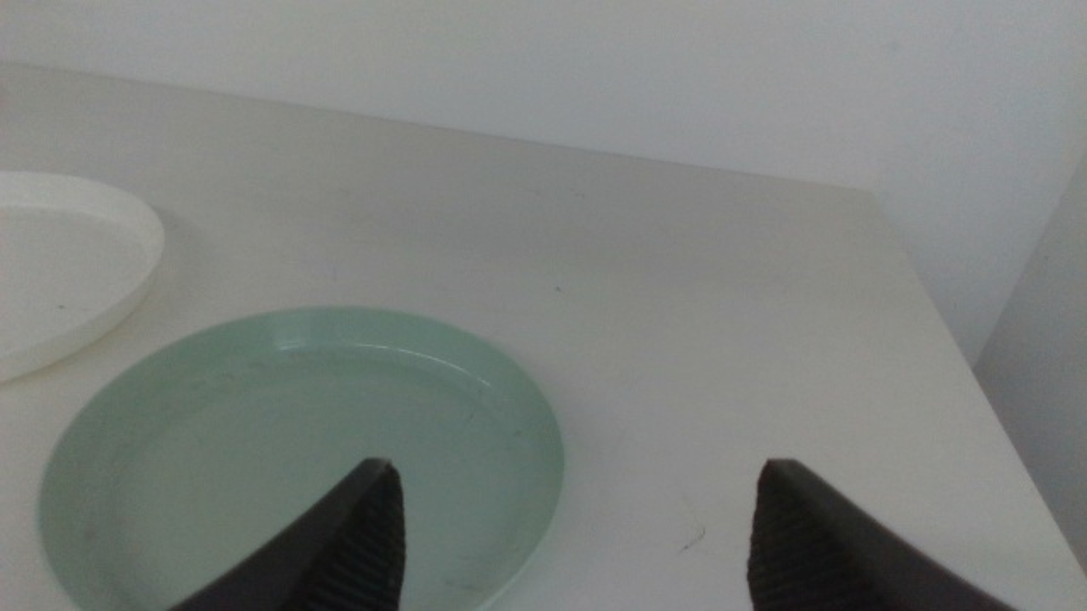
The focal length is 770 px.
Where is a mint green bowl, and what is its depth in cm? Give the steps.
Position in the image: (221, 435)
Edges: (51, 459), (561, 459)
Size in pixels = 561 - 51 = 510 px
Actual size ≈ 19.2 cm
Distance from the camera = focal length · actual size / size in pixels = 770 · 19.2 / 510 = 29.0 cm
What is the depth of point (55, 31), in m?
0.631
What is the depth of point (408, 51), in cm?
60.8
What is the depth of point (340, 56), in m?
0.615
